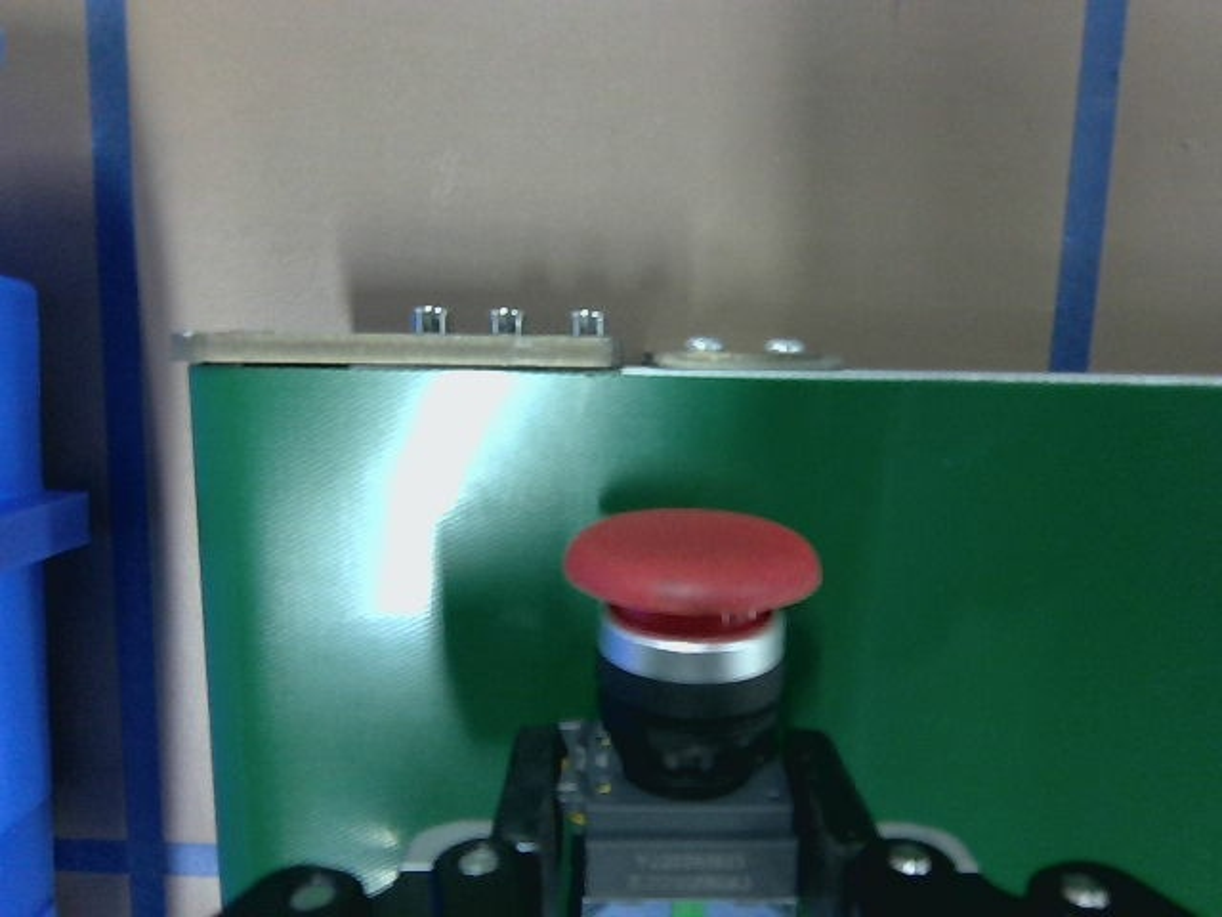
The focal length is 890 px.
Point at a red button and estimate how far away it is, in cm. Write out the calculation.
Position in the image: (676, 572)
Edge pixels: (566, 572), (820, 572)
Size in pixels = 820 - 566 = 254 px
Actual size ≈ 3.9 cm
Distance from the camera = focal length * actual size / size in pixels = 890 * 3.9 / 254 = 13.7 cm
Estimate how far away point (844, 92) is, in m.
0.215
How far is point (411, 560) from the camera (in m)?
0.163
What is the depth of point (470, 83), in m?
0.215
